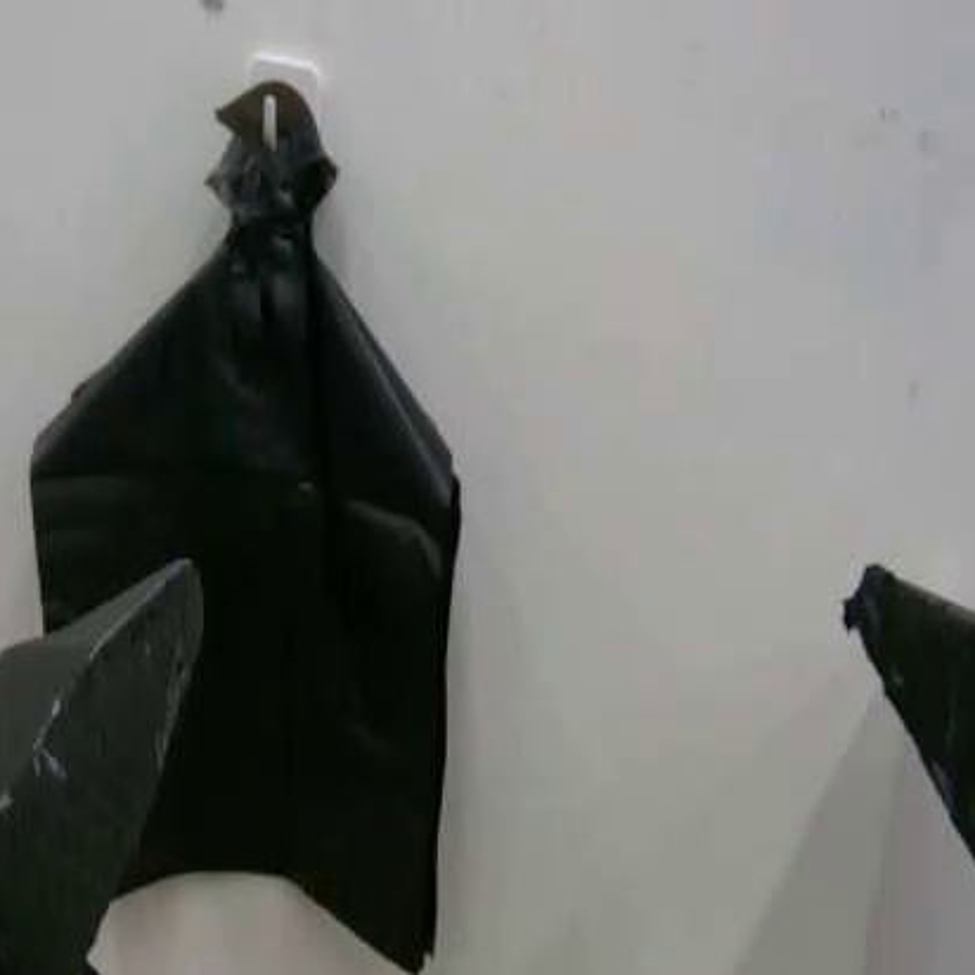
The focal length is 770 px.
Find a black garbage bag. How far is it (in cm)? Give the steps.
Location: (252, 443)
Edge pixels: (34, 508), (457, 534)
Size in the image = √((457 − 34)² + (534 − 508)²) = 424 px
Real size ≈ 27.2 cm
Distance from the camera = focal length × real size / size in the image = 770 × 27.2 / 424 = 49.4 cm
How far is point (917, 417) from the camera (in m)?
0.536
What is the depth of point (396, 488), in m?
0.480
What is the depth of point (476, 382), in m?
0.537
